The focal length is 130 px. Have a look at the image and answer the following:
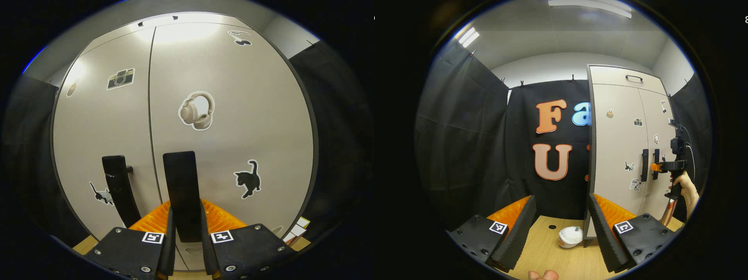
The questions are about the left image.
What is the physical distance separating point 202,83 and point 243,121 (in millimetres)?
81

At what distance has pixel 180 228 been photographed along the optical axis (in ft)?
0.36

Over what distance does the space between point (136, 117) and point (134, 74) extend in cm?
8.6

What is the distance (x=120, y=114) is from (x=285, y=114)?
9.90 inches

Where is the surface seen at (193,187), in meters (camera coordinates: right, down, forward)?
(0.006, 0.053, 0.115)

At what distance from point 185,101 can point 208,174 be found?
0.11 meters

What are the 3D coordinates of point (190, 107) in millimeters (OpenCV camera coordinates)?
(4, -47, 154)

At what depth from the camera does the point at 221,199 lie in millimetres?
147

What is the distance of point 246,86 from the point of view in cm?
15.3

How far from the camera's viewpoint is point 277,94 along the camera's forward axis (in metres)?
0.15

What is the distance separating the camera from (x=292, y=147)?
0.476ft

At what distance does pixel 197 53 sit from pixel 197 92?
0.09 m

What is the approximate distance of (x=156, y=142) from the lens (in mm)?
155

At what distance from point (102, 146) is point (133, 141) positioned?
0.06 m

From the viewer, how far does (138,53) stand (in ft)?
0.55

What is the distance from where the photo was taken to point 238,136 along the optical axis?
0.493 feet

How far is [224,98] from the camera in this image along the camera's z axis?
0.15m

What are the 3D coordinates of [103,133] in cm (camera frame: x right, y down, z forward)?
(-12.4, -1.2, 15.6)
